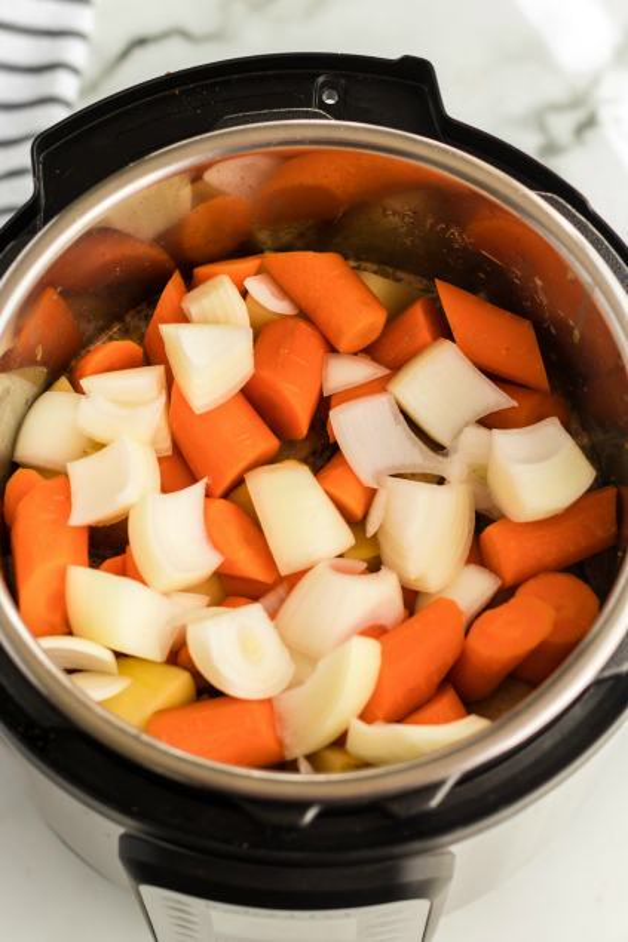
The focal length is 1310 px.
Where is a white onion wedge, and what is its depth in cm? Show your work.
Position in the image: (407, 739)
Edges: (346, 746), (490, 724)
Apparent size = √((490 - 346)² + (746 - 724)²) = 146 px
Real size ≈ 4.6 cm
Depth = focal length × real size / apparent size = 1310 × 4.6 / 146 = 41.3 cm
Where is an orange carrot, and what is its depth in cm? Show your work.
Position in the image: (46, 555)
Edges: (40, 637), (51, 478)
Apparent size = √((51 - 40)² + (637 - 478)²) = 159 px
Real size ≈ 5.5 cm
Depth = focal length × real size / apparent size = 1310 × 5.5 / 159 = 45.3 cm
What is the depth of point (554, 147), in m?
0.58
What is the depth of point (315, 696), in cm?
42.5
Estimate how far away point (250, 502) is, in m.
0.48
